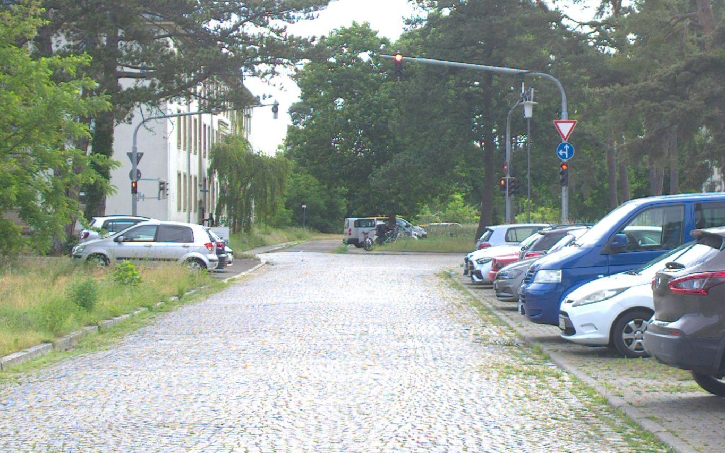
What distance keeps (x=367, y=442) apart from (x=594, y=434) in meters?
2.10

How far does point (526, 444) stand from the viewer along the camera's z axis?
1275cm

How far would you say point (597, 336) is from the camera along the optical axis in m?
21.6

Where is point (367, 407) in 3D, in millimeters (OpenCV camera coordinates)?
(44, 1461, 14771)

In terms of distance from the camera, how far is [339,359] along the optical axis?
66.8ft

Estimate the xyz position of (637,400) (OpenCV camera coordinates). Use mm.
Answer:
(2490, 1568, 16445)

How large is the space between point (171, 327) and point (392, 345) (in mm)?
5079

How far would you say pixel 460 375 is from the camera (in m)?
18.2

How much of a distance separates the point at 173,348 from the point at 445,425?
357 inches

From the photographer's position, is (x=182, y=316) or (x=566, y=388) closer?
(x=566, y=388)

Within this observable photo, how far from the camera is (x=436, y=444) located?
12.4 metres

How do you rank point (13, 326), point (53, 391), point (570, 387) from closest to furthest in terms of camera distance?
point (53, 391)
point (570, 387)
point (13, 326)

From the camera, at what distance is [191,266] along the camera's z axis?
44.1 meters

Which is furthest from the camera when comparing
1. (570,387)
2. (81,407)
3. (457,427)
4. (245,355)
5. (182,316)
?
(182,316)

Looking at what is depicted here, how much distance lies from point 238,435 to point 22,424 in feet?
6.12

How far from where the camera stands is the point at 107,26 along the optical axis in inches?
2501

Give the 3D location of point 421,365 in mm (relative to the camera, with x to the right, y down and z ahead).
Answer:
(650, 1514, 19988)

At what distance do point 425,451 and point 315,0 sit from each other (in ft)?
184

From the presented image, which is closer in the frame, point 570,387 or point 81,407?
point 81,407

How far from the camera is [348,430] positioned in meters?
13.2

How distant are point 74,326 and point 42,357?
117 inches

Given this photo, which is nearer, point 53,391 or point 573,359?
point 53,391

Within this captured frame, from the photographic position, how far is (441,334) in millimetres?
25042
